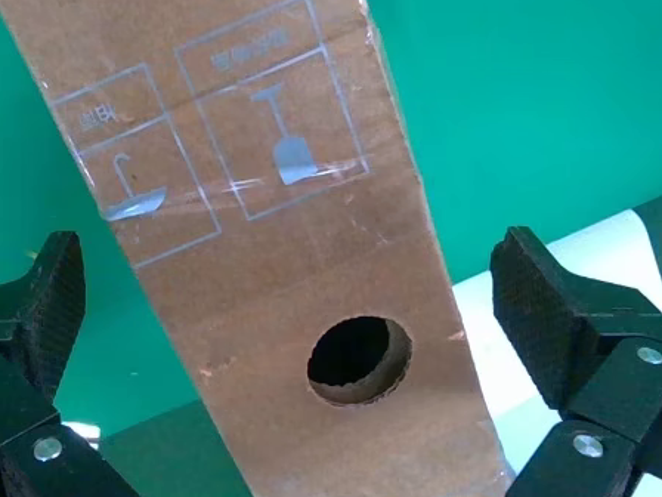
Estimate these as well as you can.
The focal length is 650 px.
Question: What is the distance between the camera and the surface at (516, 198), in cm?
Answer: 41.1 centimeters from the camera.

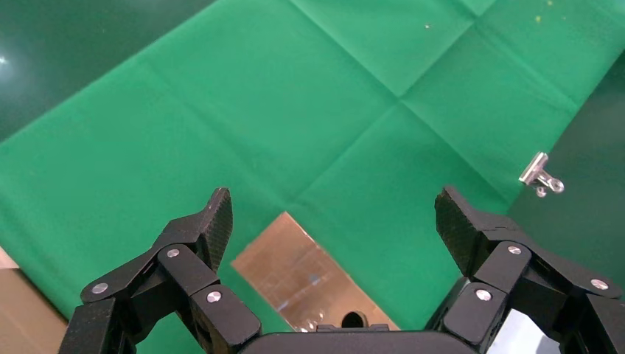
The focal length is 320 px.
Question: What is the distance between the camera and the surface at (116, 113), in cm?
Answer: 42.8 centimeters from the camera.

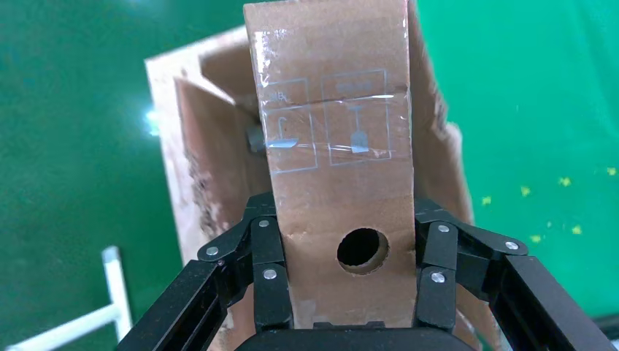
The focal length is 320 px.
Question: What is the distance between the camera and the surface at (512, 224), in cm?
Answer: 50.3 centimeters from the camera.

